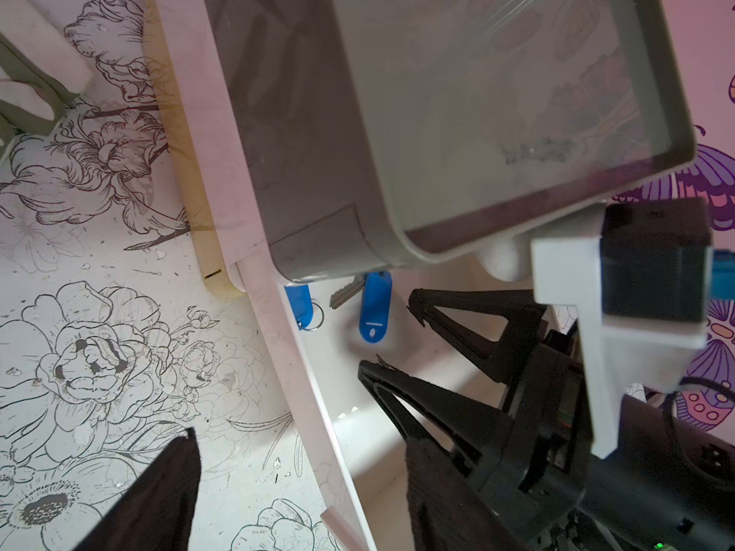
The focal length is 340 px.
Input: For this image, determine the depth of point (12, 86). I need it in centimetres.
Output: About 17 centimetres
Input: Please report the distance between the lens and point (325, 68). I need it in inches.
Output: About 3 inches
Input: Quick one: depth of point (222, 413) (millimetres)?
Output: About 247 millimetres
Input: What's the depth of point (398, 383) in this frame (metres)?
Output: About 0.21 metres
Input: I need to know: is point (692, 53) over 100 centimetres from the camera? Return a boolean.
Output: False
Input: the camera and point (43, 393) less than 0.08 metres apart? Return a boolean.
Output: False
